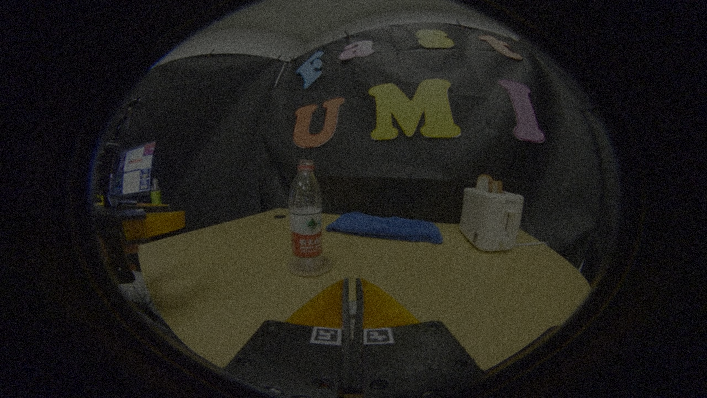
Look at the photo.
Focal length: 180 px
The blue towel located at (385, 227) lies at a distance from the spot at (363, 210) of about 21.5 cm.
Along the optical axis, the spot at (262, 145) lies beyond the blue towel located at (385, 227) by 40.1 cm.
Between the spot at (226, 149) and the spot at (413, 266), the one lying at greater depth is the spot at (226, 149).
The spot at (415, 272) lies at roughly 30.5 cm from the camera.
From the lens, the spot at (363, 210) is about 73.4 cm away.
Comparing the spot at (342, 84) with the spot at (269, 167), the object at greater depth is the spot at (269, 167).
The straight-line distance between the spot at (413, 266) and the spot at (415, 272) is 2.8 cm.
